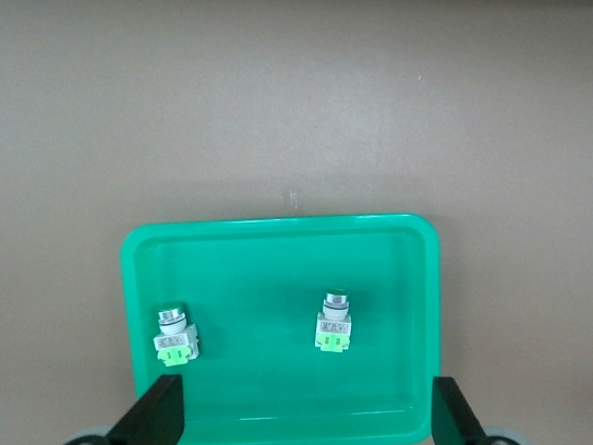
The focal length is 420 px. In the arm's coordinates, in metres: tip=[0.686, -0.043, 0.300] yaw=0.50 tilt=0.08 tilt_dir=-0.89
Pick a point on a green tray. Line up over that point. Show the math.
Green tray: pixel (251, 280)
Where the gripper would land: (322, 237)
Offset right in the picture ≈ -0.081 m
Offset up in the picture ≈ -0.048 m
Picture right, in the arm's axes = (cos(yaw), sin(yaw)) = (cos(0.50), sin(0.50)) = (0.878, 0.479)
Picture up, in the arm's axes = (-sin(yaw), cos(yaw)) = (-0.479, 0.878)
Move = offset right * picture right + offset up * picture up = -0.081 * (0.878, 0.479) + (-0.048) * (-0.479, 0.878) = (-0.048, -0.081) m
Target = tip + move = (0.686, -0.043) + (-0.048, -0.081) = (0.638, -0.124) m
Length of the move = sqrt((-0.048)^2 + (-0.081)^2) = 0.094 m
Lined up already (within 0.02 m)? 0.094 >= 0.02, so no
